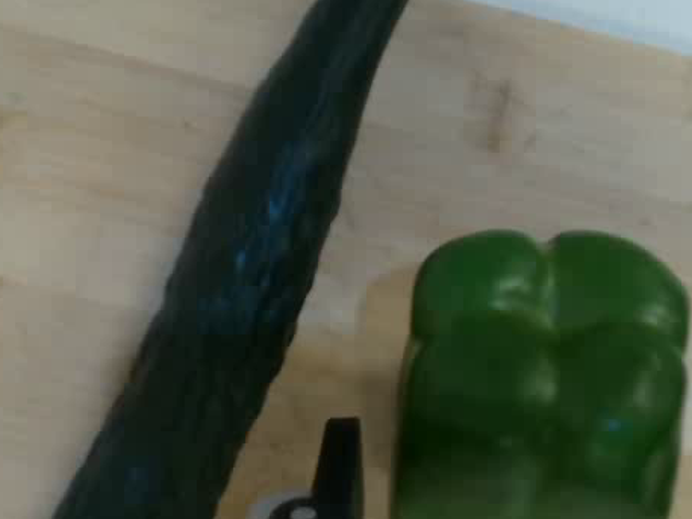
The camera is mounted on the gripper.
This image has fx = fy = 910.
Question: i need the depth for pixel (545, 347)
Answer: 7.5 inches

Question: Give me the direct distance from pixel (545, 347) to pixel (594, 471).
Answer: 1.1 inches

Question: Depth of pixel (46, 73) from the viewer?
Answer: 11.1 inches

Question: Tell me the distance between the camera and pixel (20, 447).
Answer: 10.1 inches

